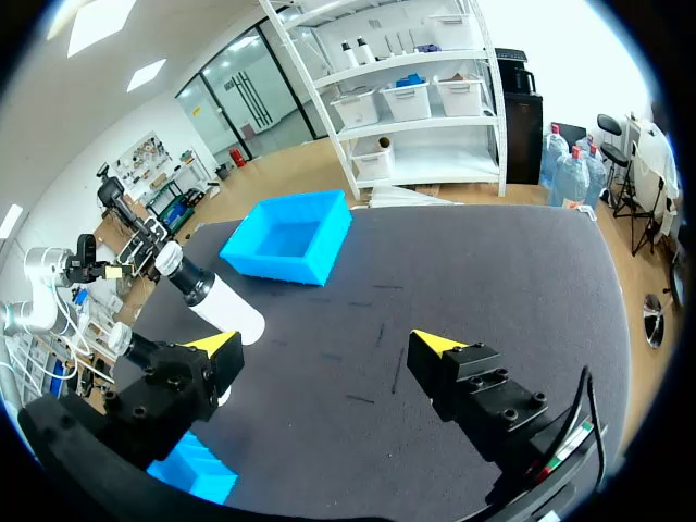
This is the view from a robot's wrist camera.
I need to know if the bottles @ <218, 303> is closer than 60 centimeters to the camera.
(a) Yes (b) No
a

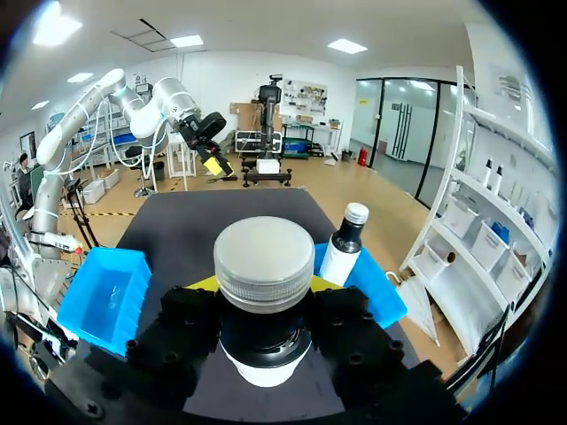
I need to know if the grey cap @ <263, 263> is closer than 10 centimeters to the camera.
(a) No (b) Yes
b

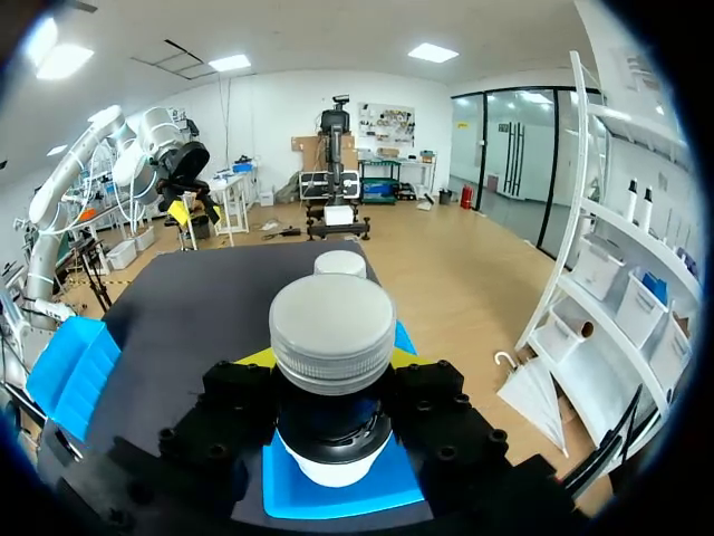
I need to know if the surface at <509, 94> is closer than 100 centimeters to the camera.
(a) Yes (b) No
b

